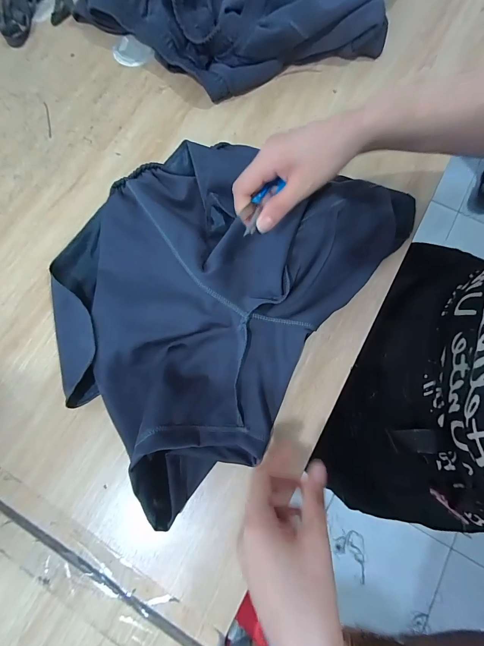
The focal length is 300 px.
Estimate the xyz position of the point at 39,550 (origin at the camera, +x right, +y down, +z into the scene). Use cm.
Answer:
(-20.7, 23.2, 30.3)

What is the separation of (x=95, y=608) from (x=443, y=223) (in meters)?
1.594

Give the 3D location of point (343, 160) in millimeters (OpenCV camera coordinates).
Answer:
(90, -144, 264)

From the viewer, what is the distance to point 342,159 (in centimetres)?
26.3

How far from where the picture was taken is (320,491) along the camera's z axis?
24.1 centimetres

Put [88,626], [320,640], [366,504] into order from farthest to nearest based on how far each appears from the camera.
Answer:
1. [366,504]
2. [88,626]
3. [320,640]

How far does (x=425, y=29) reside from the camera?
0.465 m

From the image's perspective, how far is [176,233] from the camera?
347 mm

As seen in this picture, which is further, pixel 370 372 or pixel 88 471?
pixel 370 372

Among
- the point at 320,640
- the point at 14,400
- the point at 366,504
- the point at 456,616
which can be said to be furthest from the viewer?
the point at 456,616

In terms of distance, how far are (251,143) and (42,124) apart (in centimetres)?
30.6

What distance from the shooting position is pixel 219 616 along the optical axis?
290mm

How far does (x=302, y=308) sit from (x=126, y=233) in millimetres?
227

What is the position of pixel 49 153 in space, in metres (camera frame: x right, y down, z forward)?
(-0.274, -0.241, 0.424)

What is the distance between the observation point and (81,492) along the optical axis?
0.316 metres

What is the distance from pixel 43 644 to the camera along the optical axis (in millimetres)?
284

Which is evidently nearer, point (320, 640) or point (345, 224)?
point (320, 640)

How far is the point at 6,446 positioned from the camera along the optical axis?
1.082ft

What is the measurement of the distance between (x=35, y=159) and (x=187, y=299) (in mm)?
325

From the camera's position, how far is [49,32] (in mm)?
474

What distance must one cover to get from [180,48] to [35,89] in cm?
23.0

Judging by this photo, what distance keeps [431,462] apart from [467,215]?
1.324m
